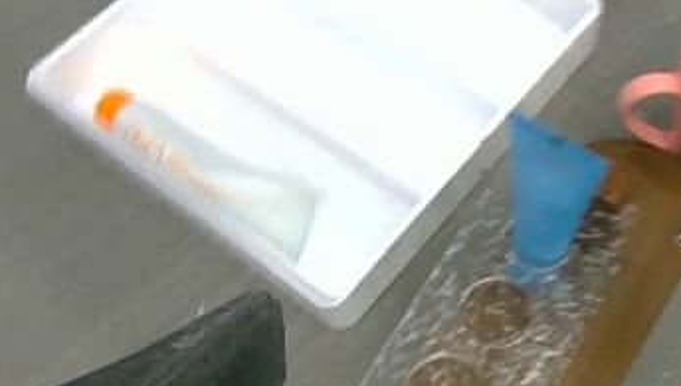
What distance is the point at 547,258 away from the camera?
0.41 m

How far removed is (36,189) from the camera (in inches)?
23.82

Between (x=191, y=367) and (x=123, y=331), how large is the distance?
44.7cm

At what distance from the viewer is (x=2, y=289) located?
0.57 meters

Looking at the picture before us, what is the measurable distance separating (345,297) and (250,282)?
0.08 metres

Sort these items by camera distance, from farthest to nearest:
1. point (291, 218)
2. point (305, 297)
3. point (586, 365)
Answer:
point (291, 218) > point (305, 297) > point (586, 365)

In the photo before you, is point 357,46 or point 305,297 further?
point 357,46

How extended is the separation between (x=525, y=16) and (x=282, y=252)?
0.24 meters

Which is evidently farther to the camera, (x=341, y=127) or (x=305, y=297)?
(x=341, y=127)

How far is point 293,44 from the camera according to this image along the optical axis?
0.62 metres

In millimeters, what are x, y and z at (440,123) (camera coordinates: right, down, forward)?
(68, -46, 569)

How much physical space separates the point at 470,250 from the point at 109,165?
28.2 centimetres

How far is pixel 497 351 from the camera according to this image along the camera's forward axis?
0.40 meters

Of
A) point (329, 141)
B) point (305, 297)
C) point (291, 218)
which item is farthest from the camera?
point (329, 141)

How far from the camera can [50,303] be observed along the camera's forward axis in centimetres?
56.2

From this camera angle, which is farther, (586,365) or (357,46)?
(357,46)

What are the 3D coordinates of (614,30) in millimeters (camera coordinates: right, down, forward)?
(195, -116, 587)

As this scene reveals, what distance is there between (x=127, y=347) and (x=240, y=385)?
42.6 cm

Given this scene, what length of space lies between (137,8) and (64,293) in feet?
0.67

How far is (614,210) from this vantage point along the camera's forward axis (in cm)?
41.2

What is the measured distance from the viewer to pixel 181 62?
633mm

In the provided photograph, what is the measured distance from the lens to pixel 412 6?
62.2 cm

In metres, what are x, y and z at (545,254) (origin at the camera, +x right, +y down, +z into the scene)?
(0.098, 0.029, 0.402)
